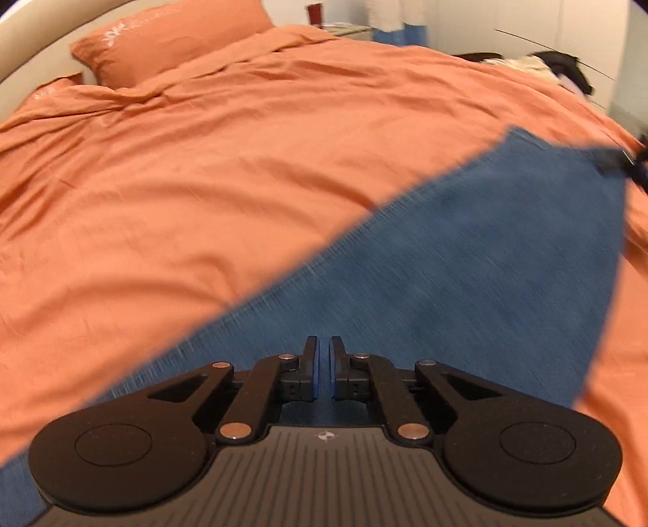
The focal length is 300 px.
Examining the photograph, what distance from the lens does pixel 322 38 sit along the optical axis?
703mm

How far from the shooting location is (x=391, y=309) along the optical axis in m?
0.193

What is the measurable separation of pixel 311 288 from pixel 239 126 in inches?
11.17

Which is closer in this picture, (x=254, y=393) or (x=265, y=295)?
(x=254, y=393)

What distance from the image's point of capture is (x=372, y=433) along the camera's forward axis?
60 millimetres

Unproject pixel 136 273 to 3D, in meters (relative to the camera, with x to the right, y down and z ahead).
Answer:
(-0.164, 0.003, 0.229)

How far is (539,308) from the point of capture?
17.2 centimetres

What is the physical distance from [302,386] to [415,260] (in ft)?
0.467

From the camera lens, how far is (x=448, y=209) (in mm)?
236

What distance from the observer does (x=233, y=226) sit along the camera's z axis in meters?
0.254

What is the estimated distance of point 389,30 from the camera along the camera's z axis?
1.180 metres

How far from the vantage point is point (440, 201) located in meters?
0.243

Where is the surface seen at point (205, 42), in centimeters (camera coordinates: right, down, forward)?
(-35.9, -68.2, 67.1)

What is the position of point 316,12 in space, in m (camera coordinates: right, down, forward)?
(-0.042, -1.240, 1.075)

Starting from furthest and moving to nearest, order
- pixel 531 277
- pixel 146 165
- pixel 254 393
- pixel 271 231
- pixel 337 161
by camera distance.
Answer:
pixel 146 165 → pixel 337 161 → pixel 271 231 → pixel 531 277 → pixel 254 393

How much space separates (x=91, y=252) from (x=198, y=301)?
16.6cm

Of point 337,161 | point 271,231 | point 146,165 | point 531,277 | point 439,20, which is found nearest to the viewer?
point 531,277

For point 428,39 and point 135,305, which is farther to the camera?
point 428,39

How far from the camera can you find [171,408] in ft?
0.210

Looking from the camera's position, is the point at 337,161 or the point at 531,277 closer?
the point at 531,277

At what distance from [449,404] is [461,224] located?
18.8 cm

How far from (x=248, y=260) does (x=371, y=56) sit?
1.748 ft

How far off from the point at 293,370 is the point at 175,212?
240mm
